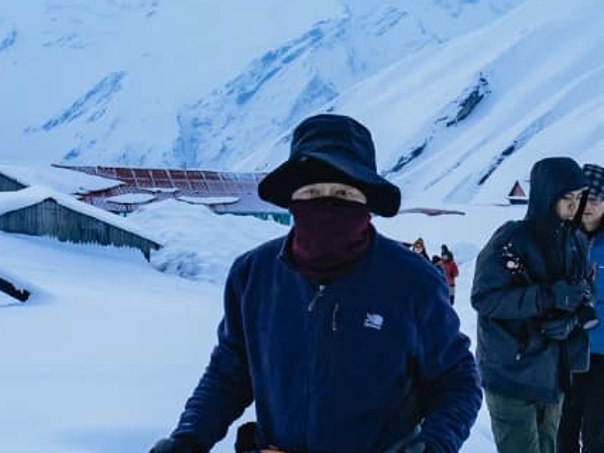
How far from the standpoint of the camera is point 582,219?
5.98 m

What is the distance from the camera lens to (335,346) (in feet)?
10.6

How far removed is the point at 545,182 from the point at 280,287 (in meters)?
2.30

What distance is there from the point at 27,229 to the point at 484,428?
2342 centimetres

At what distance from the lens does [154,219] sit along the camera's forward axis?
35483 millimetres

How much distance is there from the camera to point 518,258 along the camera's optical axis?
5204 mm

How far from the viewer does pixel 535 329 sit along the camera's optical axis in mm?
5175

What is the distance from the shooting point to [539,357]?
5.15 metres

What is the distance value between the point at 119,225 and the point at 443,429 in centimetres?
2907

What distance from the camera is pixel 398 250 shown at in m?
3.33

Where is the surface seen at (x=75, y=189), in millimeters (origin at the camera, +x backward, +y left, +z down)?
(-61832, 13473, -2231)

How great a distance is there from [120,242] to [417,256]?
28908 millimetres

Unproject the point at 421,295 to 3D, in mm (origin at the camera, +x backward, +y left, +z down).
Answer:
(-3294, -385, 221)

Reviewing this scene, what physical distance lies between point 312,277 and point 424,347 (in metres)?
0.43

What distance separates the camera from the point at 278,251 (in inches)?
135

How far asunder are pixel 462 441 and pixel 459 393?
5.9 inches

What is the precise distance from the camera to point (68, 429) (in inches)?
322

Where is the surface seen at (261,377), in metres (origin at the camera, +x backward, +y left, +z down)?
(-3.44, 0.13, 0.50)
